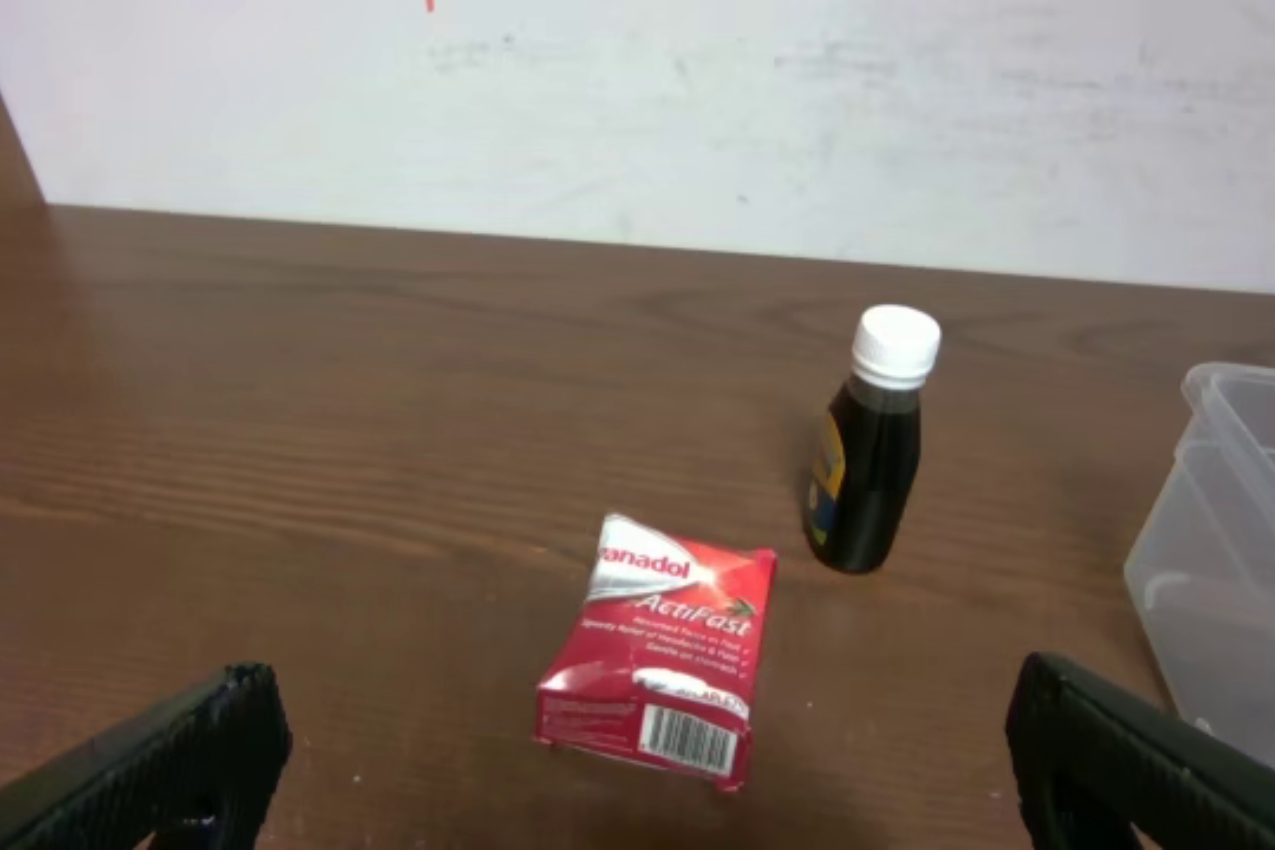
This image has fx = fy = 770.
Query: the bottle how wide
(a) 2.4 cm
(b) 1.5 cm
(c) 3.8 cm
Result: c
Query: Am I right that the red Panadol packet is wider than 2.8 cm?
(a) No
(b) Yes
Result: b
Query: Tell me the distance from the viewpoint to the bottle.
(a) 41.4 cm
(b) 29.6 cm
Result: b
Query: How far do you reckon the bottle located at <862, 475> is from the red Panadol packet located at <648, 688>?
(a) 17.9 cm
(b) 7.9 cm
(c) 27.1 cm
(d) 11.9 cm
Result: d
